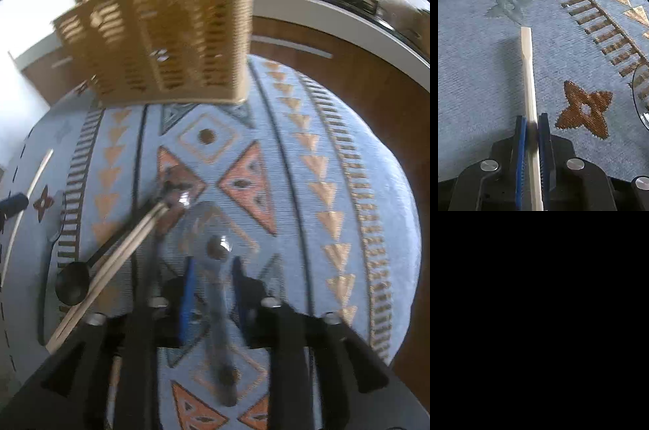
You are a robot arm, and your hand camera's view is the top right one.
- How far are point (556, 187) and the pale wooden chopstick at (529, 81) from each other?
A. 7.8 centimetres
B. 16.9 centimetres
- A
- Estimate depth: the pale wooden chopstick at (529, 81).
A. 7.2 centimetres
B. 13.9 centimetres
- B
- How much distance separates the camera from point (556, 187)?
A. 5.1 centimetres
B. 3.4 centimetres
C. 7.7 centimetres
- C
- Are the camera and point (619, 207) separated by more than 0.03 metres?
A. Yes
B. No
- A
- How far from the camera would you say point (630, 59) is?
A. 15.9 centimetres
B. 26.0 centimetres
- A
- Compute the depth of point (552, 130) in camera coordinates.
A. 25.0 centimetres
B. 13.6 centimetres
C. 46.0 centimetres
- B
